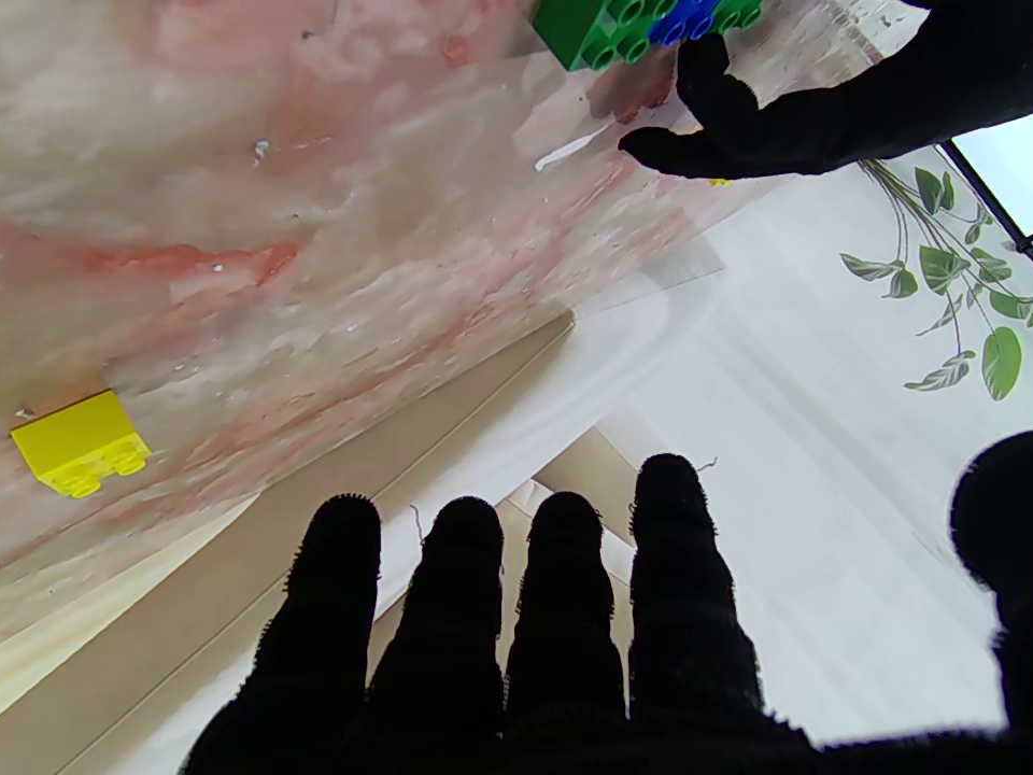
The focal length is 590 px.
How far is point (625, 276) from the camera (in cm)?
67.5
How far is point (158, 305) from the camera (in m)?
0.19
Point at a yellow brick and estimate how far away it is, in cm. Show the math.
Location: (83, 441)
Edge pixels: (62, 408), (101, 486)
Size in pixels = √((101 − 62)² + (486 − 408)²) = 87 px
Real size ≈ 3.3 cm
Depth = focal length × real size / size in pixels = 590 × 3.3 / 87 = 22.4 cm
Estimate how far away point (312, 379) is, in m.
0.33
